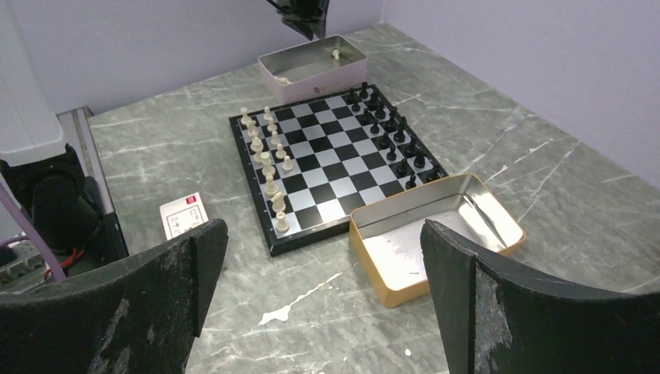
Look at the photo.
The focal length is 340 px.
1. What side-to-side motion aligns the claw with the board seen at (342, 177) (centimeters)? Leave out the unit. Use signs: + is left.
-1.5
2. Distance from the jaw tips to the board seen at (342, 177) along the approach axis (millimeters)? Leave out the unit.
250
